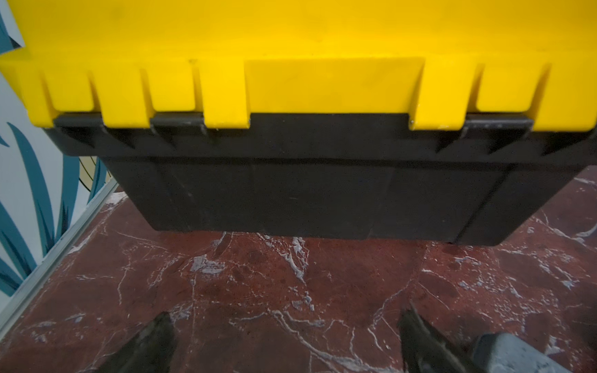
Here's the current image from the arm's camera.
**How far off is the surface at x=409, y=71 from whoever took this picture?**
4.1 in

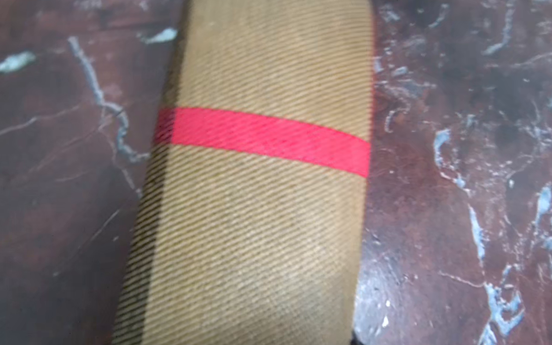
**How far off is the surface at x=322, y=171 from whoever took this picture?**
3.2 in

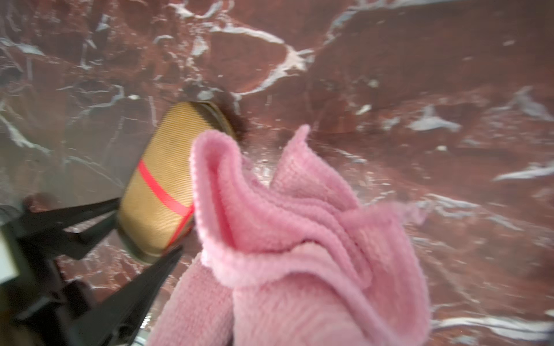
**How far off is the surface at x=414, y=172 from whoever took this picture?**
5.1 in

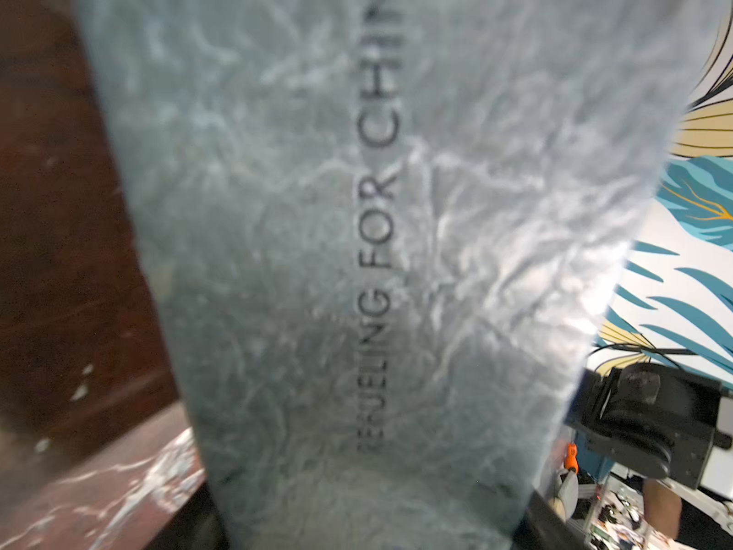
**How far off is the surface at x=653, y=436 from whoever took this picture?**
11.0 in

